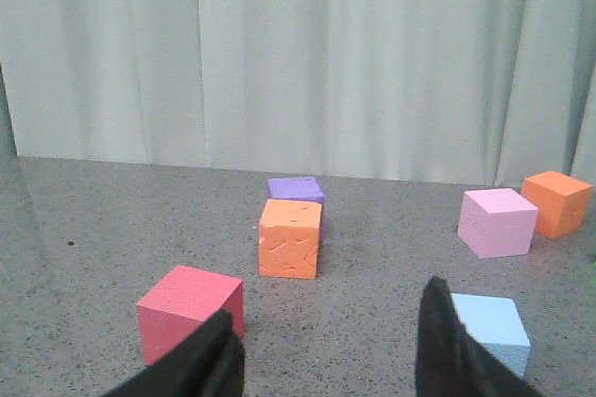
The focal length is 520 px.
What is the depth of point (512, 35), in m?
0.711
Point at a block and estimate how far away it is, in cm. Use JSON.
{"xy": [189, 294], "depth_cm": 40.9}
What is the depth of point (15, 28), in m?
0.729
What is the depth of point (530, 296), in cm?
53.9
